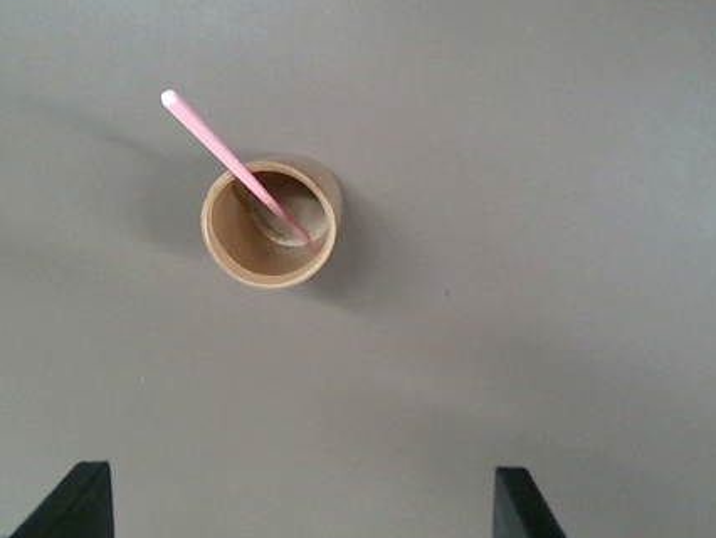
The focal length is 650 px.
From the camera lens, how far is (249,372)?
552 millimetres

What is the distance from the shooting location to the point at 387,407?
0.556m

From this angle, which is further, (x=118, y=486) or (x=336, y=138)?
(x=118, y=486)

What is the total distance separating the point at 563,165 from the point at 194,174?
293mm

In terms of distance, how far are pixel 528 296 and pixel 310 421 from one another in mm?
211

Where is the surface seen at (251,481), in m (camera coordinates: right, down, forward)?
(-0.093, 0.185, 0.573)

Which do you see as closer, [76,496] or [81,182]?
[76,496]

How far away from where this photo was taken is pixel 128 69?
50.0 centimetres

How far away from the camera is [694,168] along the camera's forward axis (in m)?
0.508

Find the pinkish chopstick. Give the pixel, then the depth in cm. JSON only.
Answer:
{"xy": [241, 168], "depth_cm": 38.3}

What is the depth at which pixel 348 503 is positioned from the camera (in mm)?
576

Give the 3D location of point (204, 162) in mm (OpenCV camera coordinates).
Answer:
(-123, -85, 514)

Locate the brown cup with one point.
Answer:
(269,226)

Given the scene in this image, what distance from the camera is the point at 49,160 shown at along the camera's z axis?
51.6cm

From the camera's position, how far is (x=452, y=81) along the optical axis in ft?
1.633

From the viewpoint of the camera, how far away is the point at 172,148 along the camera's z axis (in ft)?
1.682

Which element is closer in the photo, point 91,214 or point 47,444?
point 91,214

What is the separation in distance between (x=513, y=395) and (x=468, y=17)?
1.010ft

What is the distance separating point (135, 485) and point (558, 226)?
1.396 feet
